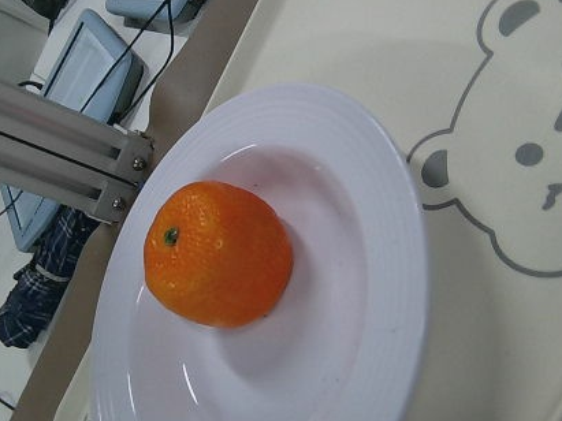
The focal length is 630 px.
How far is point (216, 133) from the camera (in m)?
0.349
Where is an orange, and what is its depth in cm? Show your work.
Position in the image: (216, 253)
Endpoints: (154, 223), (283, 288)
Span in pixels = √((283 − 154)² + (288 − 223)²) = 144 px
Physical span ≈ 7.2 cm
Depth = focal length × physical span / span in pixels = 630 × 7.2 / 144 = 31.5 cm
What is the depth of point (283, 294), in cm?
31.4
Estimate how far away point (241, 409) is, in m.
0.310
